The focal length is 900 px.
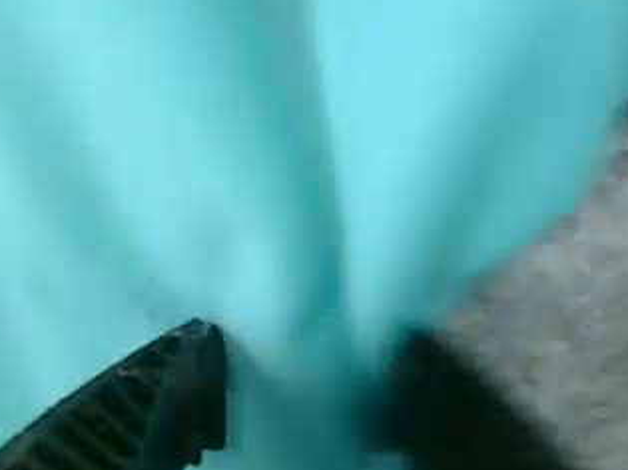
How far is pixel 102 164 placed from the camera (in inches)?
5.36

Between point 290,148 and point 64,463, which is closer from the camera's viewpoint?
point 64,463

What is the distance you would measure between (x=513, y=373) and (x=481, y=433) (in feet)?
0.123

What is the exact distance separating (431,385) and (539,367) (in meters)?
0.033

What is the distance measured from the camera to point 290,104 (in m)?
0.129

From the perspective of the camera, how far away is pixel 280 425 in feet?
0.467

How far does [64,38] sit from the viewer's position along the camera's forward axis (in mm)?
130

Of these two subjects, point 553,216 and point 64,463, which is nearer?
point 64,463

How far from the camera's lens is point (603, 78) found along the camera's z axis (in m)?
0.122

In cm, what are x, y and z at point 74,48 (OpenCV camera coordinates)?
(-3.5, -2.7, 13.0)

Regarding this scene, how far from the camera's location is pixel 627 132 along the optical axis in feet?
0.419

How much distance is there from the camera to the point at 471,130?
12.3cm

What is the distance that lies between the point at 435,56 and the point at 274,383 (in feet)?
0.181

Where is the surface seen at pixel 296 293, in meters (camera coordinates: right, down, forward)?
(-0.003, 0.009, 0.135)

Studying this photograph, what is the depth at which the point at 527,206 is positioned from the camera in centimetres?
12.9

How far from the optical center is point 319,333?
13.7cm

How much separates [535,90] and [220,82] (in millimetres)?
43

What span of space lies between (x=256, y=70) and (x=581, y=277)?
58 millimetres

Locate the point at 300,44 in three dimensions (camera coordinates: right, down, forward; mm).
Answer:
(-2, -27, 127)

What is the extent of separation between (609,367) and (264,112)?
67 millimetres

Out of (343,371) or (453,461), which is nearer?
(453,461)
